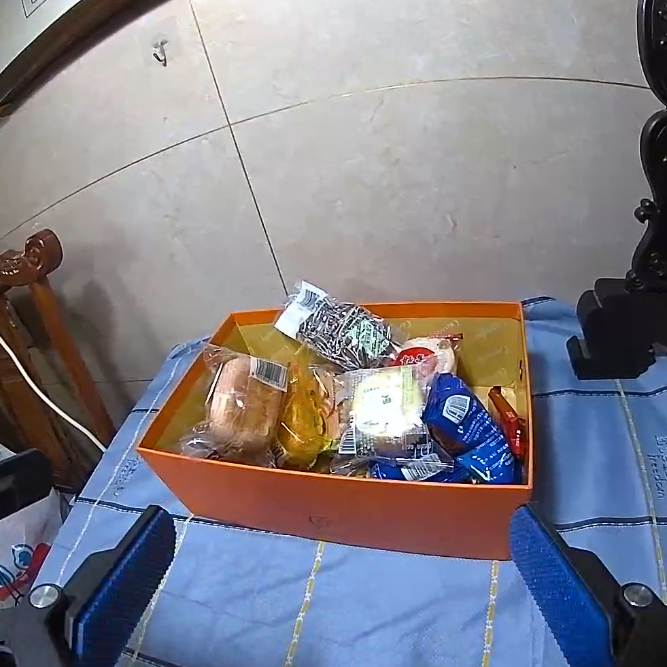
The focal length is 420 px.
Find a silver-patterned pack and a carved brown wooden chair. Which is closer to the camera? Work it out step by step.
Silver-patterned pack: pixel (337, 325), depth ≈ 40.9 cm
Carved brown wooden chair: pixel (1, 306), depth ≈ 54.4 cm
Compare the depths: 40.9 < 54.4
Answer: silver-patterned pack
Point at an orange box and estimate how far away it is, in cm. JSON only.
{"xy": [341, 518], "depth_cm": 31.6}
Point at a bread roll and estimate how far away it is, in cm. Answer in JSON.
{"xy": [243, 402], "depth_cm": 31.7}
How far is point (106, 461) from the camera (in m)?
0.498
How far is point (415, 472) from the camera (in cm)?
29.6
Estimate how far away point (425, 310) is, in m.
0.420
